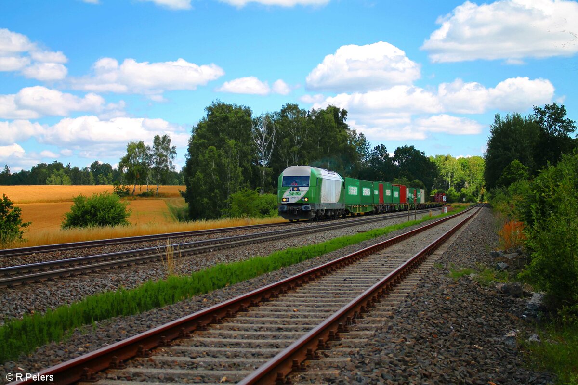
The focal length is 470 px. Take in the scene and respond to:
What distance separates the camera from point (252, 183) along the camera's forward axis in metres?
63.0

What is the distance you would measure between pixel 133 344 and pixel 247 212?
2977 centimetres

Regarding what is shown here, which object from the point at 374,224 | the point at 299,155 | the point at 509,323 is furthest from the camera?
the point at 299,155

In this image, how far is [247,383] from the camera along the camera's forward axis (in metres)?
3.77

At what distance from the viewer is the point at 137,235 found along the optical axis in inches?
782

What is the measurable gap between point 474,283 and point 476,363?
4.65m

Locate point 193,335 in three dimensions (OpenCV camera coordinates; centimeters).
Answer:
(-114, 170, 563)

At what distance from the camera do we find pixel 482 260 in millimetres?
13266

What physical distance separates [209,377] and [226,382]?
217 millimetres

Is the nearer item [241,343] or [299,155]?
[241,343]

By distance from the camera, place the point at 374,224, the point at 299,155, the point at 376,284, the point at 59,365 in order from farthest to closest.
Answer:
1. the point at 299,155
2. the point at 374,224
3. the point at 376,284
4. the point at 59,365

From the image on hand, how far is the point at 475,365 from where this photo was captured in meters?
4.91

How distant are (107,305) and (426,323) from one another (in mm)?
4593

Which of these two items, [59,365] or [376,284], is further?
[376,284]

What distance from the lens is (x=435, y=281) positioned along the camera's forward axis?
961 centimetres

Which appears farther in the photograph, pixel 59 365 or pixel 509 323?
pixel 509 323

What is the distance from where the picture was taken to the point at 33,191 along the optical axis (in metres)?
74.6

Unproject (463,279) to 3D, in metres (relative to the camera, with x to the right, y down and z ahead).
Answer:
(3.57, 1.79, 9.67)

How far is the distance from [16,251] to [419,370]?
39.7 ft

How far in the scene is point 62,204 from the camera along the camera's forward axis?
5878 centimetres

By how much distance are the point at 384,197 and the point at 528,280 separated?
3961 centimetres

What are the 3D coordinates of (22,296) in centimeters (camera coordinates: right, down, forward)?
(-452, 177, 803)

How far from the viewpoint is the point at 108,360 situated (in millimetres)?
4516
